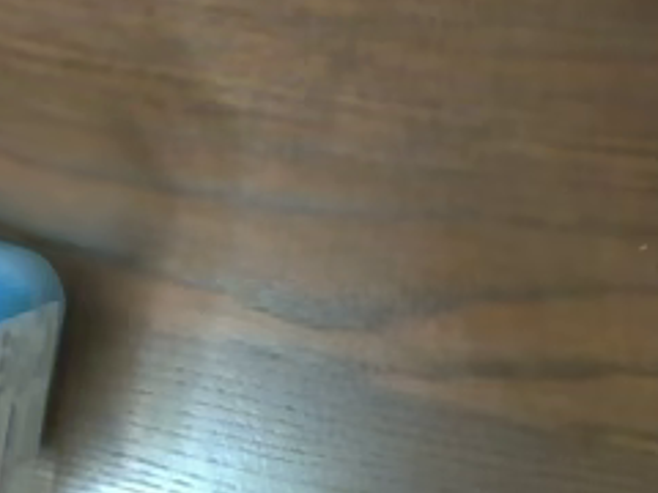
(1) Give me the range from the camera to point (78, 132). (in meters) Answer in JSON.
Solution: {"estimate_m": 0.304}
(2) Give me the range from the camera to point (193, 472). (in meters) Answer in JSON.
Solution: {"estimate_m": 0.306}
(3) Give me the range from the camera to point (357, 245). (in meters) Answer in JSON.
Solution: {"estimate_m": 0.291}
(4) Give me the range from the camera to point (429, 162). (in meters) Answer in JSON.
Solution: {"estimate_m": 0.286}
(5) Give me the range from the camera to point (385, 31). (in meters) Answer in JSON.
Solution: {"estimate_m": 0.285}
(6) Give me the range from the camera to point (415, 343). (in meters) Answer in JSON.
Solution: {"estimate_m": 0.290}
